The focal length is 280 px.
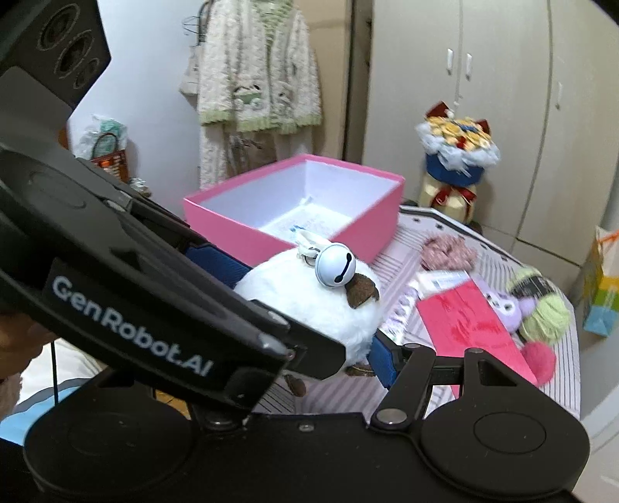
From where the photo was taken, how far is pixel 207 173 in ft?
3.657

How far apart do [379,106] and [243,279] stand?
1126mm

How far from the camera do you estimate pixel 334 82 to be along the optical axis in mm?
1145

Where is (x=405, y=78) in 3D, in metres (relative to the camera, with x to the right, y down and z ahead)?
(0.384, -0.730, 0.890)

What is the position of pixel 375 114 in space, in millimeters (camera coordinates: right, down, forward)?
(282, -626, 1036)

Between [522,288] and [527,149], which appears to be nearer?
[522,288]

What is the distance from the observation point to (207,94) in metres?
0.889

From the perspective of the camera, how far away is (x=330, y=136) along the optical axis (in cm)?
131.5

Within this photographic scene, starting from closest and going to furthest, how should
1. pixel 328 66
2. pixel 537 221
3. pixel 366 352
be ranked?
1. pixel 366 352
2. pixel 537 221
3. pixel 328 66

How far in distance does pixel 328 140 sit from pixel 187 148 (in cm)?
85.4

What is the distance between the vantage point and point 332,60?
1.088m

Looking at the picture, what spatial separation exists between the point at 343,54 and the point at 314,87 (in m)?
0.223

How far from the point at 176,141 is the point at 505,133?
5.409 feet

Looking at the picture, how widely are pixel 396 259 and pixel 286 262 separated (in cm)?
35.8

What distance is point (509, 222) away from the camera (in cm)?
91.6

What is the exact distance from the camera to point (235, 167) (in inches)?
64.57

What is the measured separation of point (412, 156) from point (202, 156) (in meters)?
0.855

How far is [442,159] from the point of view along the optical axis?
2.415ft

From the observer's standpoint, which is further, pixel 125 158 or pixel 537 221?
pixel 125 158

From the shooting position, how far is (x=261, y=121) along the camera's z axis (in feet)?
3.437

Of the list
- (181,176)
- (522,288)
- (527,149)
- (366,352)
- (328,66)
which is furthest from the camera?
(181,176)

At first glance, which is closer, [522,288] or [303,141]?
[522,288]

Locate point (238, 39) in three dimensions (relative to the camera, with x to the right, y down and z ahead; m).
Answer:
(-0.256, -0.875, 0.824)
